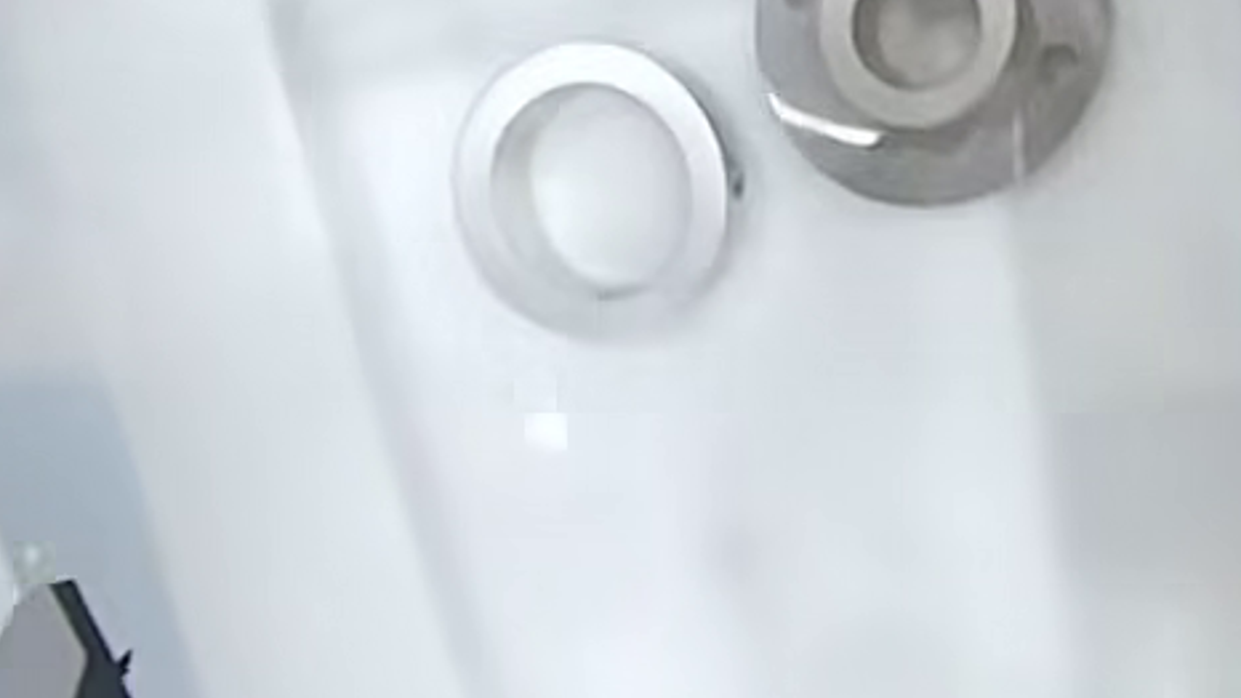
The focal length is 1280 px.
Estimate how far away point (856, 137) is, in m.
0.22
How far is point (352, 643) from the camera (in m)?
0.28
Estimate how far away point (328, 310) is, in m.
0.25
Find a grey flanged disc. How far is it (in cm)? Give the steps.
Pixel: (936, 19)
Opposite edges: (757, 19), (1111, 19)
Size in the image = 1111 - 757 = 354 px
Real size ≈ 5.9 cm
Depth = focal length * real size / size in the image = 1280 * 5.9 / 354 = 21.3 cm
